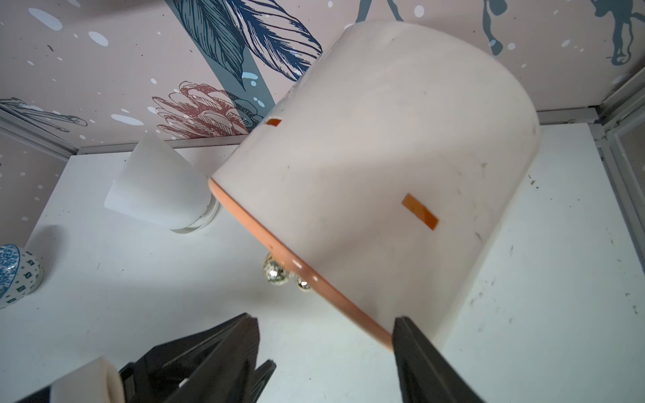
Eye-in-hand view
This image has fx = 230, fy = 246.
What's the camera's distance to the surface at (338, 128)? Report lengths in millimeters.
Roughly 140 millimeters from the viewpoint.
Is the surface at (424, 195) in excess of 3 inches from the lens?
yes
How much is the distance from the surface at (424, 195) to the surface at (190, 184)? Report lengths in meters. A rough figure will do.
Roughly 0.37 meters.
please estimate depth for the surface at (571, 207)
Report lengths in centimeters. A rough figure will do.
About 32 centimeters.
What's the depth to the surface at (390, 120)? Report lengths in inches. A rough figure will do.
Its depth is about 5 inches.
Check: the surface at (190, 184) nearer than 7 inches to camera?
no
